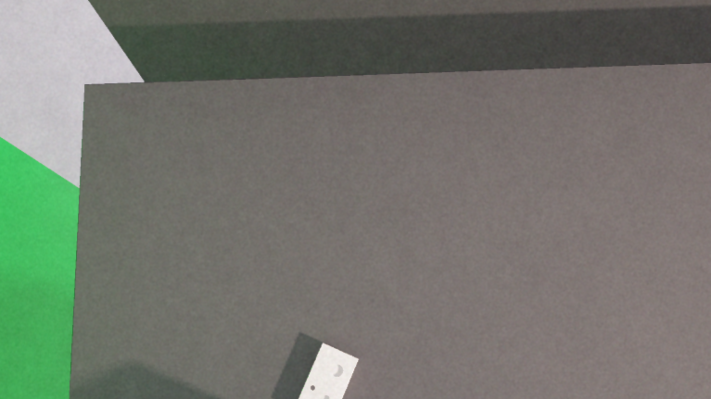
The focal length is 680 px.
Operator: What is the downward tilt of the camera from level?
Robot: around 77 degrees
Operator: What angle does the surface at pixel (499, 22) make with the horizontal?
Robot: around 90 degrees
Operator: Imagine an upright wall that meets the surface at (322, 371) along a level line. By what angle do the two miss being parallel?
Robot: around 90 degrees
